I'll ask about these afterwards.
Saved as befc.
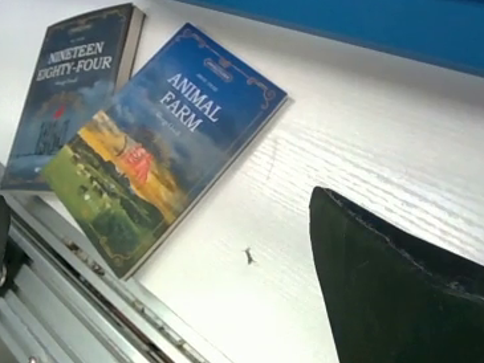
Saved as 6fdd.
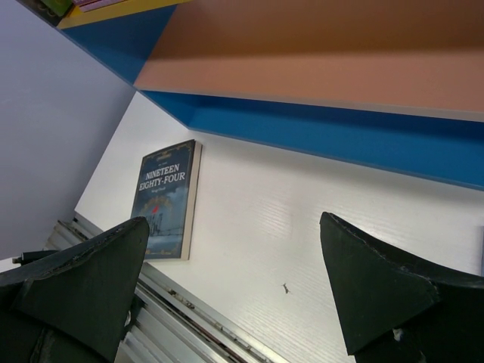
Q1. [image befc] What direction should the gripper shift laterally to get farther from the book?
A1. right

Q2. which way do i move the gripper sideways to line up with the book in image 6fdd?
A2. left

